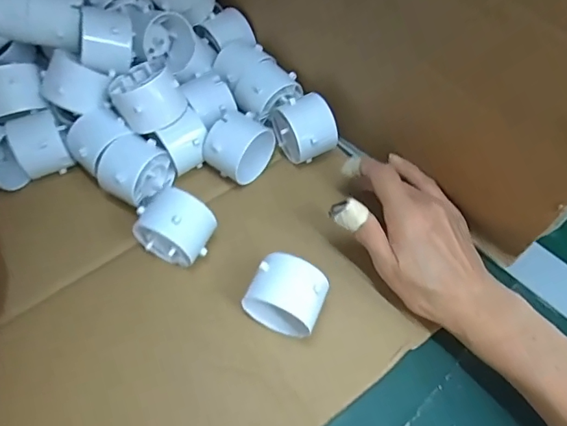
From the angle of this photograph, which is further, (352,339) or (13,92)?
(13,92)

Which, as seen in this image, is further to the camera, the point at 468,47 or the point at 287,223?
the point at 287,223

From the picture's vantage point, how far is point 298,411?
1.008ft

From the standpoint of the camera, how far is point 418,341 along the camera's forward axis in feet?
1.075

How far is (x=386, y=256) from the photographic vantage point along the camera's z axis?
0.308 metres

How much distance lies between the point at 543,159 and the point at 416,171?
105 mm

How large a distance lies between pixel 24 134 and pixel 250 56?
7.64 inches

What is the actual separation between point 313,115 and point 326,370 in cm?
19.1

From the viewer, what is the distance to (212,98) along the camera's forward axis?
1.262 ft

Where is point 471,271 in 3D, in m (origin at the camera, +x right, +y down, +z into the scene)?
(0.123, 0.038, 0.305)

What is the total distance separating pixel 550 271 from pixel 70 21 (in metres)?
0.415

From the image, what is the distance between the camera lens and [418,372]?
0.322m

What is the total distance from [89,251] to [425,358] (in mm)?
282

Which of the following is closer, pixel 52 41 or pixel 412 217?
pixel 412 217

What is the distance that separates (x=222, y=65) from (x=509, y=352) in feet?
1.017

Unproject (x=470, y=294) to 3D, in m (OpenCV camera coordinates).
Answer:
(0.120, 0.052, 0.299)

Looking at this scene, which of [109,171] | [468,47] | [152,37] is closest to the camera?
[468,47]

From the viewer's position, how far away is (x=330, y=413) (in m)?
0.307

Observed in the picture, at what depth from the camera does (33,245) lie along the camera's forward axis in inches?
14.78

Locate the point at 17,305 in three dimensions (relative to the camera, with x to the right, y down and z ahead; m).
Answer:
(-0.195, 0.068, 0.343)

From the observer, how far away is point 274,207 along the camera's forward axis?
383 millimetres

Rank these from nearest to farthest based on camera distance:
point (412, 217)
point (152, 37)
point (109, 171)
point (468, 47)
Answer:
point (468, 47), point (412, 217), point (109, 171), point (152, 37)

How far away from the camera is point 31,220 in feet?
1.257
